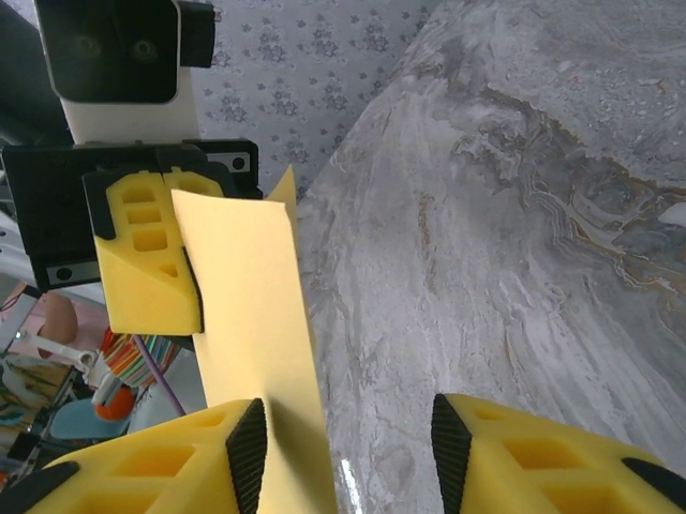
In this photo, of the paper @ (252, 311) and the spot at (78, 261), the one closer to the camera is the paper @ (252, 311).
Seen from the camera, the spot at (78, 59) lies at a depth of 14.4cm.
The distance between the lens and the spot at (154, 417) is 80.2cm.
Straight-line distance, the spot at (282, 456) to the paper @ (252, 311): 3.4cm.
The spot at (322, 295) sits 47.9cm from the camera.
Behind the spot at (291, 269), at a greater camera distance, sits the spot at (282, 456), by 2.4cm.
